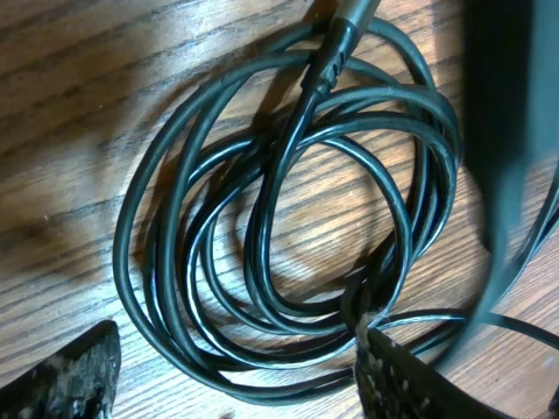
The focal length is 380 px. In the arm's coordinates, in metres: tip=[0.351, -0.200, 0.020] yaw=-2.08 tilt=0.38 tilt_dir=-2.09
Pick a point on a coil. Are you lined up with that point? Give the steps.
Coil: at (290, 221)
Where the gripper would land: (209, 283)
Offset right in the image ~ 0.028 m
Offset up in the image ~ 0.015 m
Image right, in the arm's axes = (cos(yaw), sin(yaw)) = (cos(-2.08), sin(-2.08)) = (-0.487, -0.873)
Image up, in the arm's axes = (-sin(yaw), cos(yaw)) = (0.873, -0.487)
Move = offset right * image right + offset up * image up = 0.028 * (-0.487, -0.873) + 0.015 * (0.873, -0.487) = (-0.001, -0.032) m
Target = tip + move = (0.351, -0.200) + (-0.001, -0.032) = (0.350, -0.232) m
Distance to move = sqrt((-0.001)**2 + (-0.032)**2) = 0.032 m
Lined up (within 0.02 m)? 0.032 >= 0.02, so no
